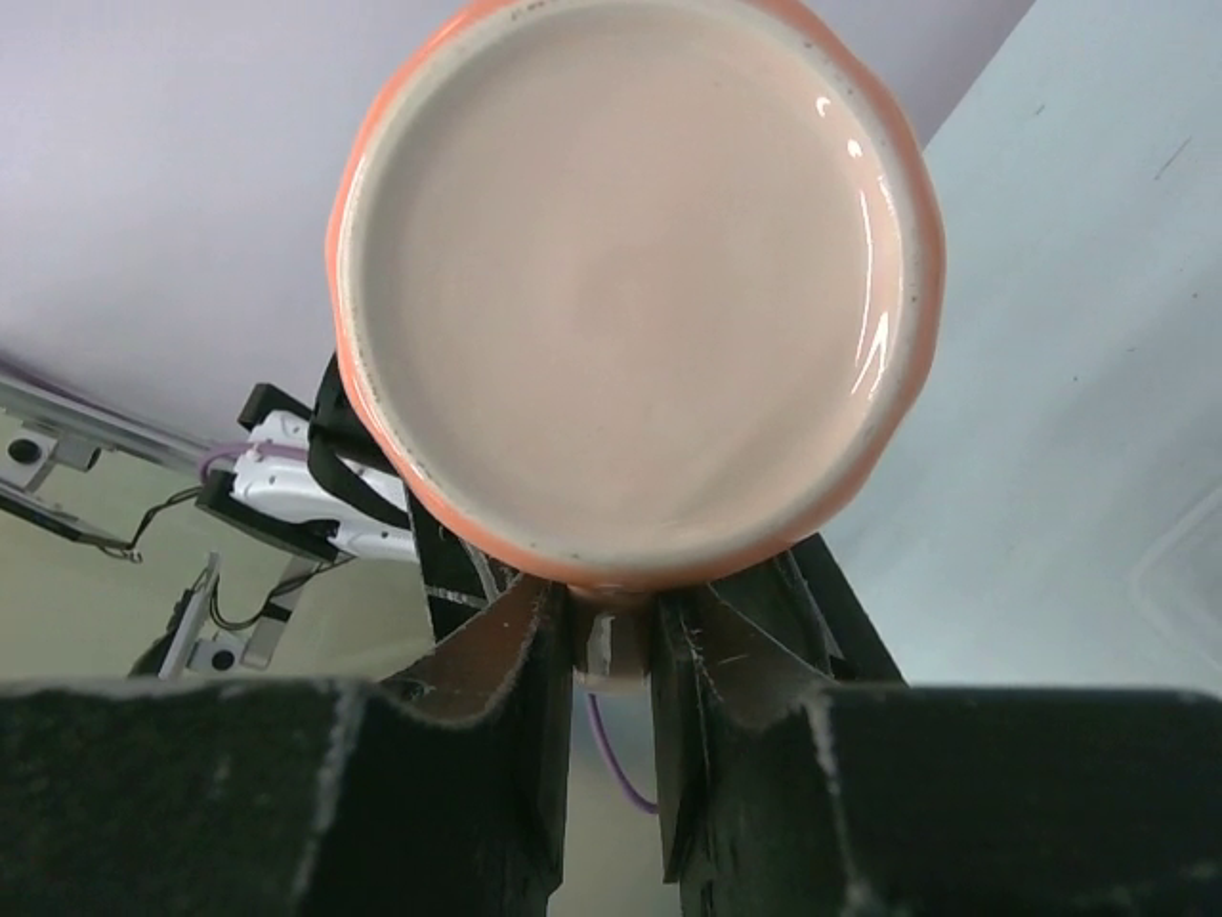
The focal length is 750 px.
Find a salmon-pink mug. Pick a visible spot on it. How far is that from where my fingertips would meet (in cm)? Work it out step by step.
Where the fingertips would meet: pixel (613, 548), depth ≈ 14.9 cm
Salmon-pink mug: pixel (634, 237), depth ≈ 9.4 cm
Forward = object depth − fingertip depth = 9.4 − 14.9 = -5.5 cm
Right of the fingertips ≈ 0.3 cm
Down from the fingertips ≈ -4.5 cm
Total distance = √(forward² + right² + down²) = √((-5.5)² + 0.3² + (-4.5)²) = 7.1 cm
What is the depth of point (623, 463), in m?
0.098
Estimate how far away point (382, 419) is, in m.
0.096
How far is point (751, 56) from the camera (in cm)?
9.0
